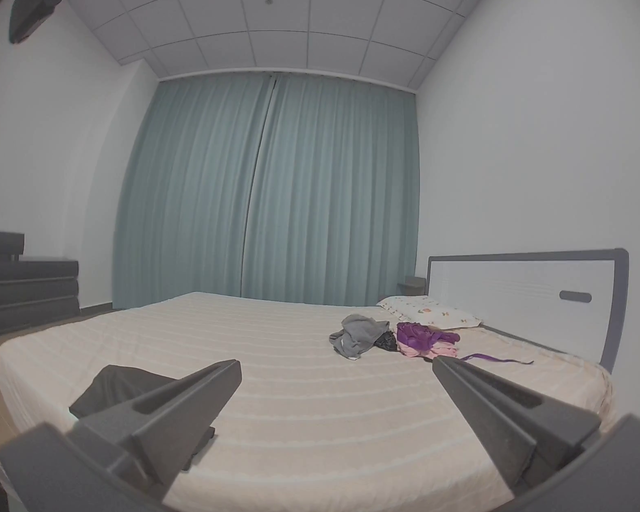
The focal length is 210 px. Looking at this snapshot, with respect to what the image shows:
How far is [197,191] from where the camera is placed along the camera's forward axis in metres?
1.914

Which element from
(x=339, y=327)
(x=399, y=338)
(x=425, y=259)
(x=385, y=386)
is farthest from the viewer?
(x=425, y=259)

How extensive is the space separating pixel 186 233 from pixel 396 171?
222.7cm

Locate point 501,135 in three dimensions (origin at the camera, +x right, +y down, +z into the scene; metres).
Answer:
(1.101, -0.750, 0.911)

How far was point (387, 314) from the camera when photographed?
139.6 cm

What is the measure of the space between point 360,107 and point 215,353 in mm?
2564

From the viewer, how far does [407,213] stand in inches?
80.31

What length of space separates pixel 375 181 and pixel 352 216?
1.485 ft

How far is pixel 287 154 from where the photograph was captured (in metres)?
1.974

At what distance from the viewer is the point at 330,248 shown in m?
1.980

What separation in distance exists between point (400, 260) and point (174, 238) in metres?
2.302

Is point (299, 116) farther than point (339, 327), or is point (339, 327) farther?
point (299, 116)

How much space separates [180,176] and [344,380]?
237.1cm

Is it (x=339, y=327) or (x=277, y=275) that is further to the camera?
(x=277, y=275)

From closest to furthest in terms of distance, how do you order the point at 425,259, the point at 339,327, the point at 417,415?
the point at 417,415, the point at 339,327, the point at 425,259

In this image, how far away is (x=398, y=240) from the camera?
2033 mm

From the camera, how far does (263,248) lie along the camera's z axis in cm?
194.2

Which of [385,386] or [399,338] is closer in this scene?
[385,386]

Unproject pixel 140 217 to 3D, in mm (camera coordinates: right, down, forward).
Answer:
(-1961, -421, 1877)

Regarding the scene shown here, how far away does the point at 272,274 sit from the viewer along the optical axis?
1944mm

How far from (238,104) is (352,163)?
1445 mm

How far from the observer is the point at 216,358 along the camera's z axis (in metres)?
0.595

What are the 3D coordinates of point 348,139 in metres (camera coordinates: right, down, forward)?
(0.287, -1.217, 2.017)
